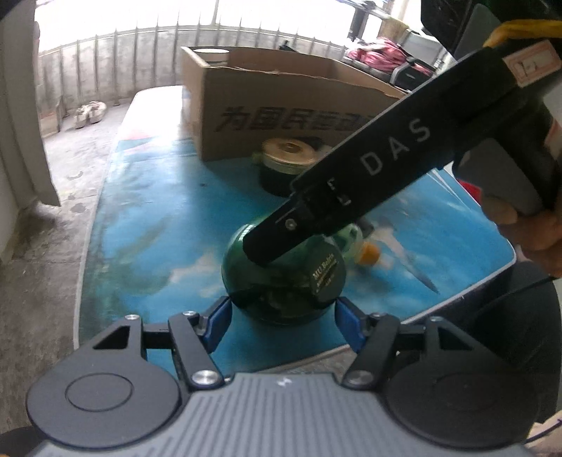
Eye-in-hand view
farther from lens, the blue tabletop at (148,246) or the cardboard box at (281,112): cardboard box
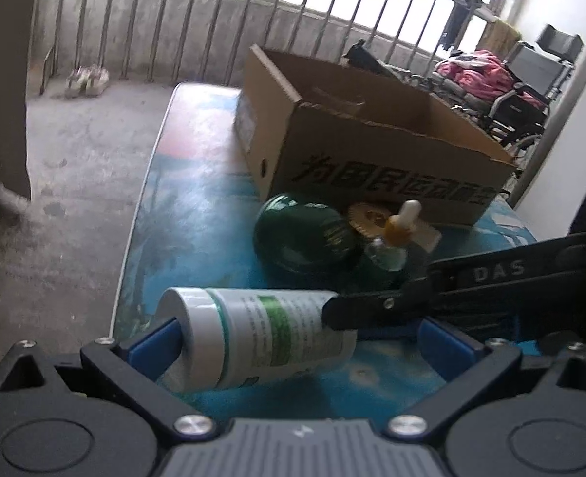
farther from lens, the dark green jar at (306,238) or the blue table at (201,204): blue table
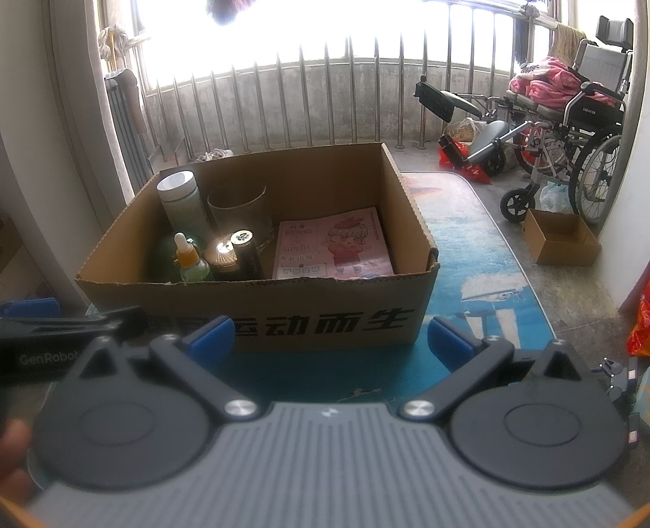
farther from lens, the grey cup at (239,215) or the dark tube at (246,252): grey cup
